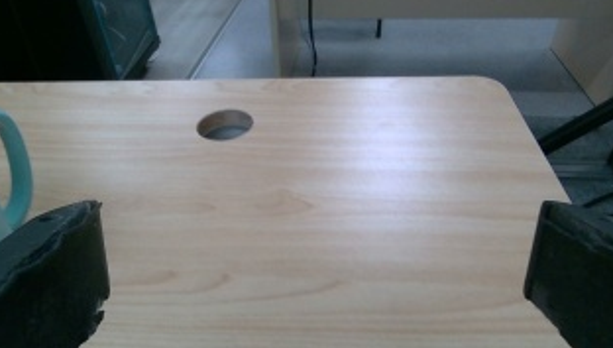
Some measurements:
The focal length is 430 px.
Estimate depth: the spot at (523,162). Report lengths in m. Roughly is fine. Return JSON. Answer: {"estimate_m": 0.3}
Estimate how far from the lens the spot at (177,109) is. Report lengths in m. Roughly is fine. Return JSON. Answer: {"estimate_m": 0.4}
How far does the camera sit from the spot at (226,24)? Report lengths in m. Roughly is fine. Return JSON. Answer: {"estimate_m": 2.3}
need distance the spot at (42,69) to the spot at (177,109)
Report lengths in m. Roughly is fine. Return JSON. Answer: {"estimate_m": 1.2}
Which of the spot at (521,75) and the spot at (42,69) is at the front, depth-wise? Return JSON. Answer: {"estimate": "spot at (42,69)"}
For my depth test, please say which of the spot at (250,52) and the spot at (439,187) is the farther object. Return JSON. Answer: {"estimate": "spot at (250,52)"}
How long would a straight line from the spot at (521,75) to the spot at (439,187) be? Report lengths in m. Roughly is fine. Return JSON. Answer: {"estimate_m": 1.7}
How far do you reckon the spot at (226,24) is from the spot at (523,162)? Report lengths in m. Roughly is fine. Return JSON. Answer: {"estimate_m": 2.2}
